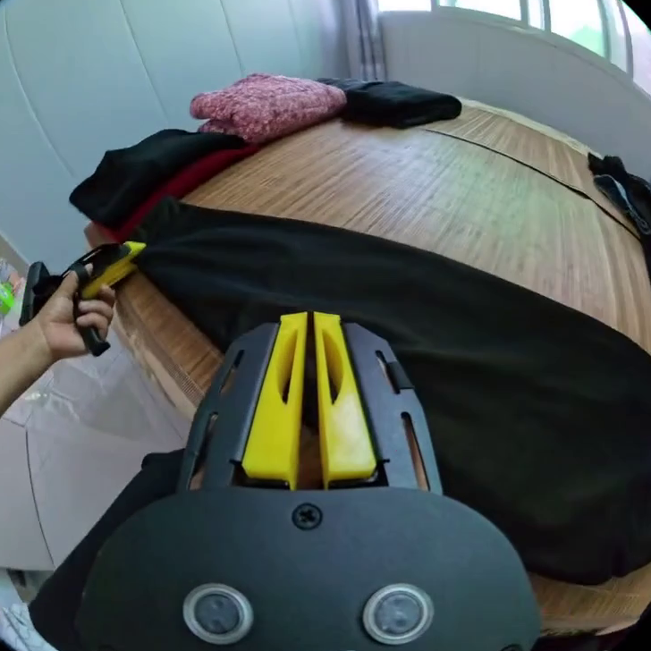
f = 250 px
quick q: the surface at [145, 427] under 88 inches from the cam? yep
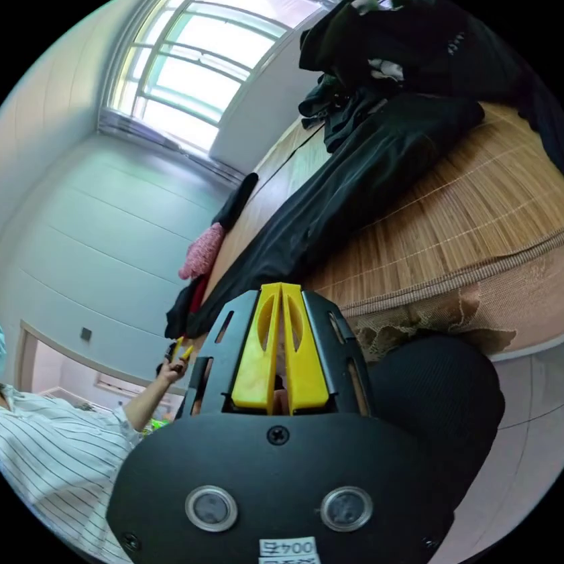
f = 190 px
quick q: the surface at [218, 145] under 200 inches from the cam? yep
